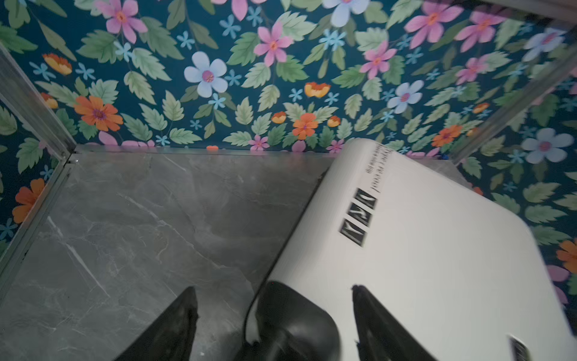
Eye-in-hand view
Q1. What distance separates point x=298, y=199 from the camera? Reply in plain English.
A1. Measured from the camera, point x=298, y=199 is 0.508 m away.

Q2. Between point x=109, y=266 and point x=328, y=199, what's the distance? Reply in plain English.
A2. Point x=109, y=266 and point x=328, y=199 sit about 0.399 m from each other.

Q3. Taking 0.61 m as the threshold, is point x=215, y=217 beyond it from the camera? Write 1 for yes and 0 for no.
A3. 0

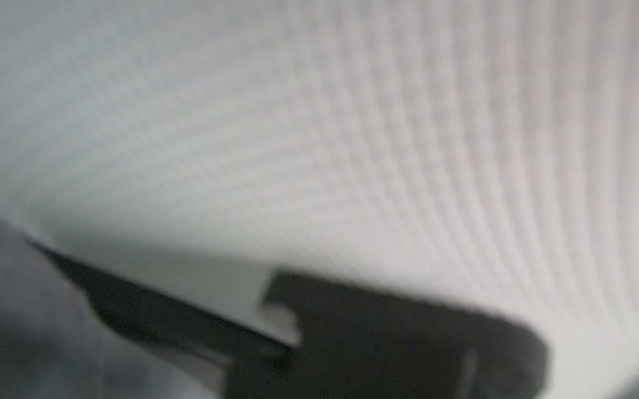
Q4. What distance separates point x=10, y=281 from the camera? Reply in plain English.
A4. Measured from the camera, point x=10, y=281 is 0.074 m away.

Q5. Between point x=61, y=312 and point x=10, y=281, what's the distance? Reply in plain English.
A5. Point x=61, y=312 and point x=10, y=281 sit about 0.009 m from each other.

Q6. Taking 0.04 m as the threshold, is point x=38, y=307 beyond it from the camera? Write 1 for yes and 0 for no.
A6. 1

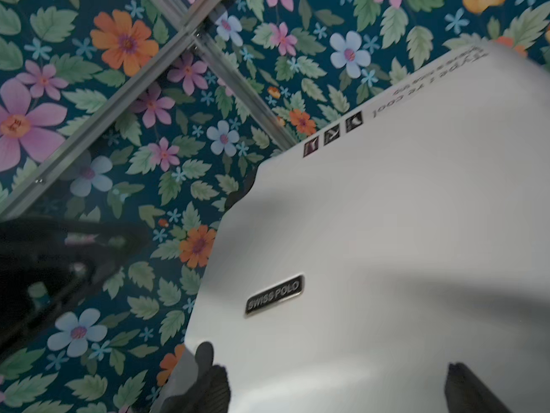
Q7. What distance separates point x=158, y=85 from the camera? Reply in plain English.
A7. Measured from the camera, point x=158, y=85 is 0.734 m away.

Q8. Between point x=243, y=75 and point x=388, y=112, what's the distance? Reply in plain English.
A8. Point x=243, y=75 and point x=388, y=112 sit about 0.582 m from each other.

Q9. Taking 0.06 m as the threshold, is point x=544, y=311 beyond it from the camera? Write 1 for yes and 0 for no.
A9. 1

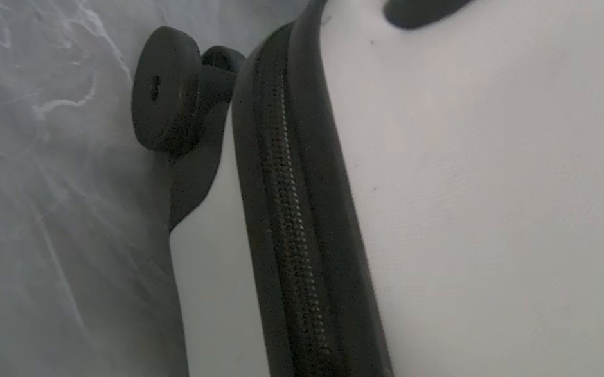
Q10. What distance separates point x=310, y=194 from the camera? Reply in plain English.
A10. Measured from the camera, point x=310, y=194 is 0.114 m away.

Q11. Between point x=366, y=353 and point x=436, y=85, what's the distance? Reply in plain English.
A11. Point x=366, y=353 and point x=436, y=85 sit about 0.063 m from each other.

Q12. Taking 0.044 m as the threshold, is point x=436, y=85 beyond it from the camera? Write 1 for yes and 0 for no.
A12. 1

